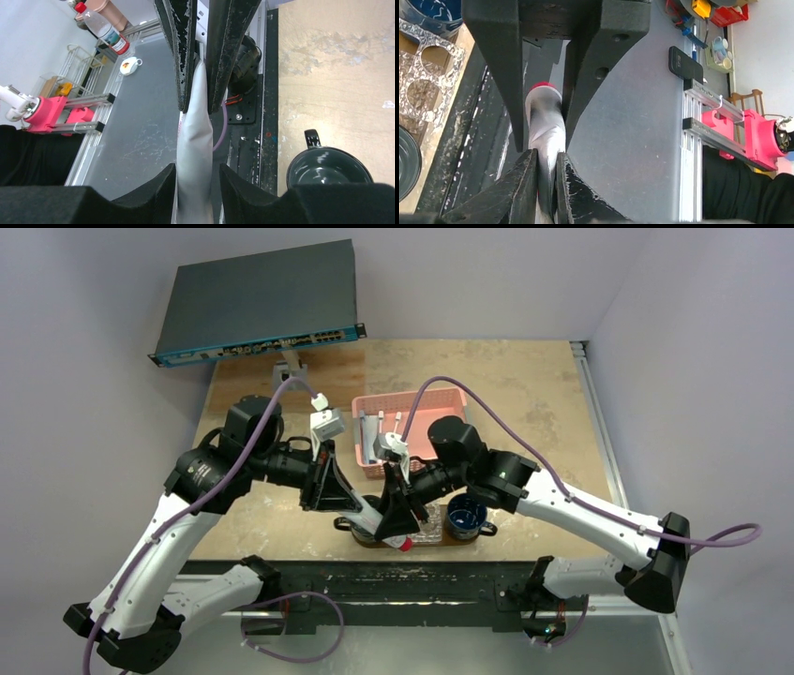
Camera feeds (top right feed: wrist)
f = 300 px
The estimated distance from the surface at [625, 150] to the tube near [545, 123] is 0.49 m.
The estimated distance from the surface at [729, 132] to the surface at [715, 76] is 1.90 m.
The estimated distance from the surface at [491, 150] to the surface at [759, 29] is 2.85 m.
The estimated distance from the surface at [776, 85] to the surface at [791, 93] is 0.13 m.
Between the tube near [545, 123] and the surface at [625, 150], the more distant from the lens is the surface at [625, 150].
